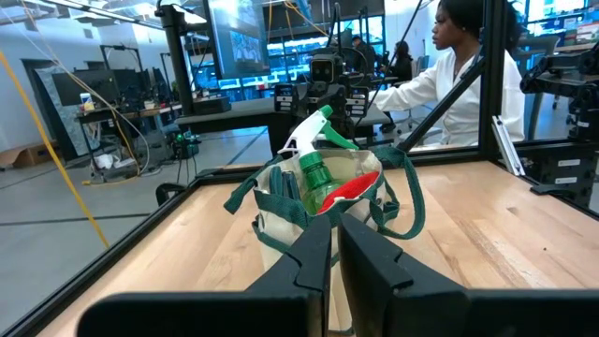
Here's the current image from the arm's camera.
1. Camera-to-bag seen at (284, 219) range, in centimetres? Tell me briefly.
Somewhere near 27.1 cm.
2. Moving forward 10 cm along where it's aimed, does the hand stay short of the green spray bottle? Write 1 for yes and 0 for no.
1
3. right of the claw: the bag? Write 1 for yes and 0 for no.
0
